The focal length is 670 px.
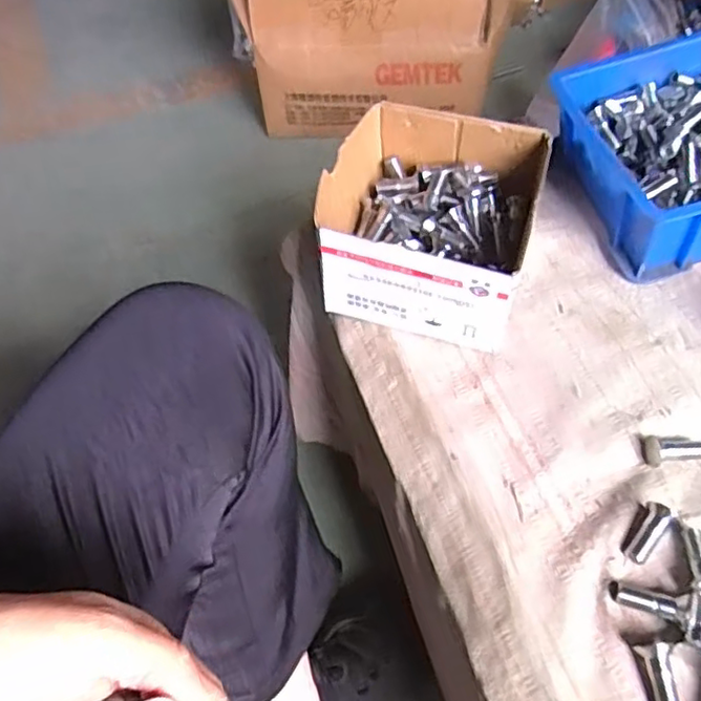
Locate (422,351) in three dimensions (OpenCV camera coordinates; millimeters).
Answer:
(51, 0, 469)

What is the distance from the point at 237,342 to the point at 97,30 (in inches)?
49.78

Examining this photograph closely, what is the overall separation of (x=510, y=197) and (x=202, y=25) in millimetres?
1029

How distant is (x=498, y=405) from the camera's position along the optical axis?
0.442 meters

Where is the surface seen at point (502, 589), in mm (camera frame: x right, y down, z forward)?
(83, 131, 370)

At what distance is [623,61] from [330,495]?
49.5 cm

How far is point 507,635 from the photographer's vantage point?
360 millimetres

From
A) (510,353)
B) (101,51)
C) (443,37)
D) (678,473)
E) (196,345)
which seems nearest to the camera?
(196,345)

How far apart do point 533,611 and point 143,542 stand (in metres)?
0.214

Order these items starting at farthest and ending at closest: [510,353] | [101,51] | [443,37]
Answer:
[101,51] > [443,37] > [510,353]

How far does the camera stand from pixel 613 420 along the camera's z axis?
43.0 cm

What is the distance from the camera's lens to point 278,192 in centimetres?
104.1

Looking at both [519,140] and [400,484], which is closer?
[400,484]

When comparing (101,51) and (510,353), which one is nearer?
(510,353)

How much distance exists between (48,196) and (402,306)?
0.845 m

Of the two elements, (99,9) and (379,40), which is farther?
(99,9)

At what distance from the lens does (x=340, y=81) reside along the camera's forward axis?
1.030 meters

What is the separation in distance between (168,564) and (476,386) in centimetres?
22.2

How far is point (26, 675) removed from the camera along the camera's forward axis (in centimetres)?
24.4

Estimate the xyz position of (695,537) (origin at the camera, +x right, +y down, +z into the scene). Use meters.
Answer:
(0.193, 0.105, 0.375)

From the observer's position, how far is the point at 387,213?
48.6cm

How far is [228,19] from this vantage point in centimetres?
123.8

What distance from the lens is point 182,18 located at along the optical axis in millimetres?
1313
